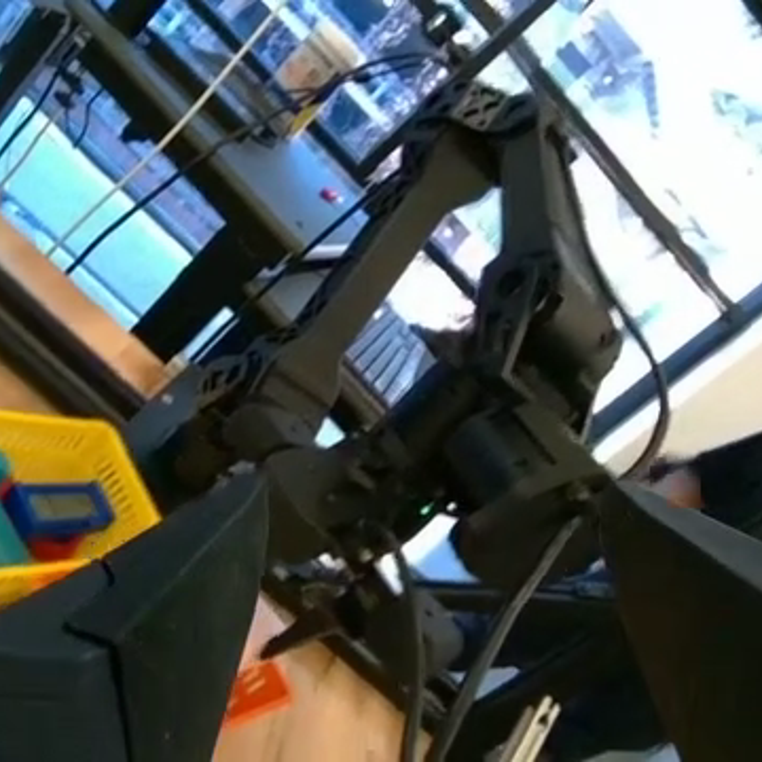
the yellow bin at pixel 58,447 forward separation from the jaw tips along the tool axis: 13 inches
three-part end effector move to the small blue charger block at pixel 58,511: left 8 inches, down 7 inches and forward 11 inches
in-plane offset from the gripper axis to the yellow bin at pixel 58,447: left 9 inches and down 6 inches
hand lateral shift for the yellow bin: left 9 inches
